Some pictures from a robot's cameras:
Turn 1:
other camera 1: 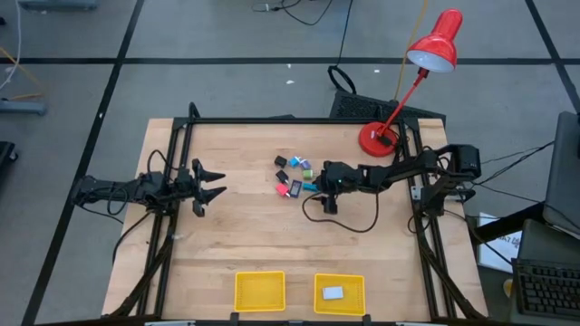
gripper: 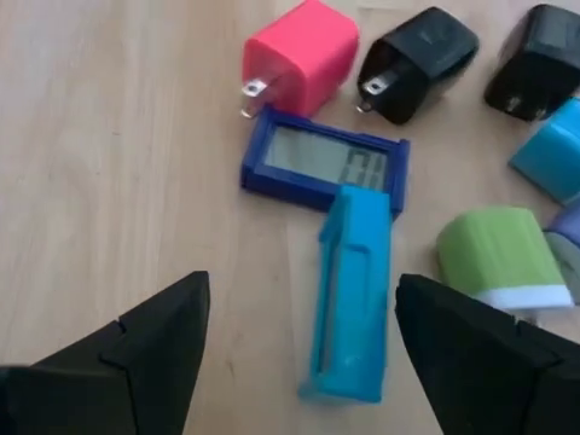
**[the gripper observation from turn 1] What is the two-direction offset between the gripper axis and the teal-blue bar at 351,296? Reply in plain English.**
14 millimeters right and 2 millimeters down in the gripper's own frame.

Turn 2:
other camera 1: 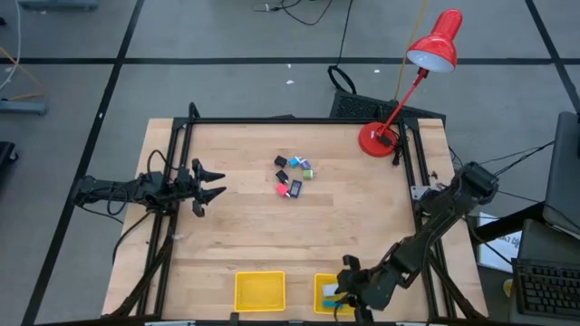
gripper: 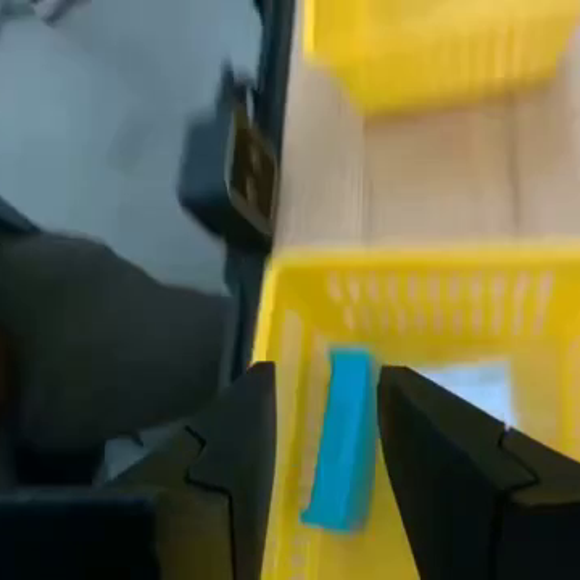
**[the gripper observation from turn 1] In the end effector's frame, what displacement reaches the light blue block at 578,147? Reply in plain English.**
It needs 108 millimeters right, 30 millimeters up and 53 millimeters forward.

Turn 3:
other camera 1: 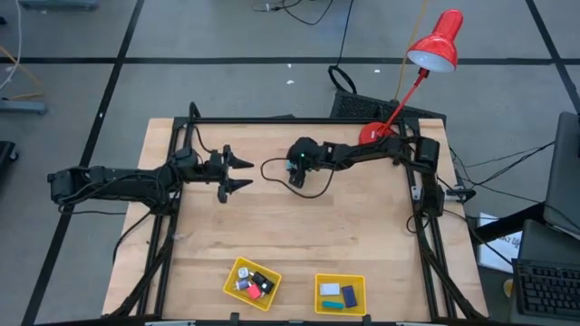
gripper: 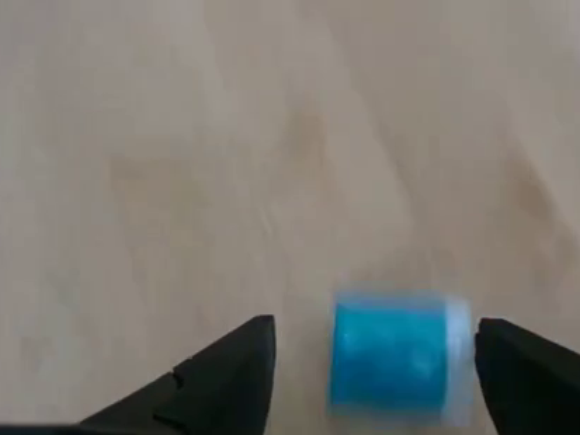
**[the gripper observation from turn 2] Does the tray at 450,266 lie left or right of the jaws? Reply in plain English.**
Easy: right.

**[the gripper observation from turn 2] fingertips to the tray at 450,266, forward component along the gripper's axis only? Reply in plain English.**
63 millimeters.

